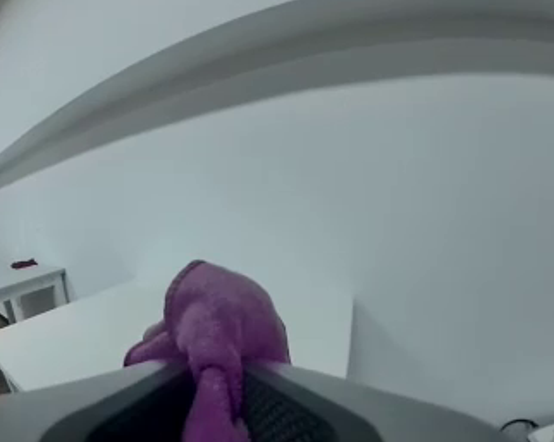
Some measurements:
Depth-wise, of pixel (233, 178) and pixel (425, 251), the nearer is pixel (425, 251).
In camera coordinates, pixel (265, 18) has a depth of 53.4 centimeters.
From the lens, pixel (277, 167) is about 69.4 centimeters away.
